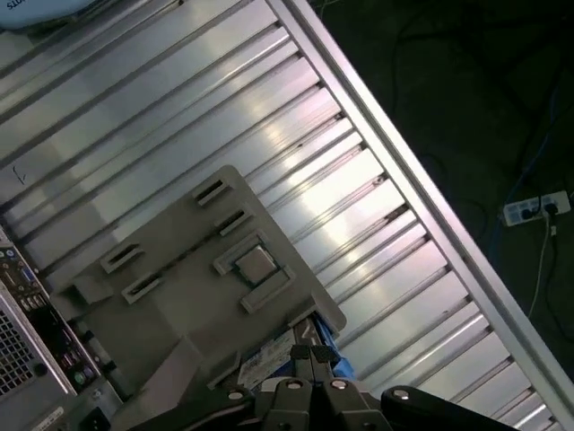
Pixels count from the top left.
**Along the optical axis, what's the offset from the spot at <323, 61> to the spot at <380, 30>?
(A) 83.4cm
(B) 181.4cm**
(A) 83.4cm

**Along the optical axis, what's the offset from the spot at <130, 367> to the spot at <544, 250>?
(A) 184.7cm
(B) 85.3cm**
(B) 85.3cm

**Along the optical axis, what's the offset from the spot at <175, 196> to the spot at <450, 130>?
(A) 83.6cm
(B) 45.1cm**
(A) 83.6cm

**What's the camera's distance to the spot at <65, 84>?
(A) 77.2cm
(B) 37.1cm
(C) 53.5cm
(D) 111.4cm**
(B) 37.1cm

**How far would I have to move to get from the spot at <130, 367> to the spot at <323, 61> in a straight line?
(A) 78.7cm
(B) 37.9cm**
(B) 37.9cm

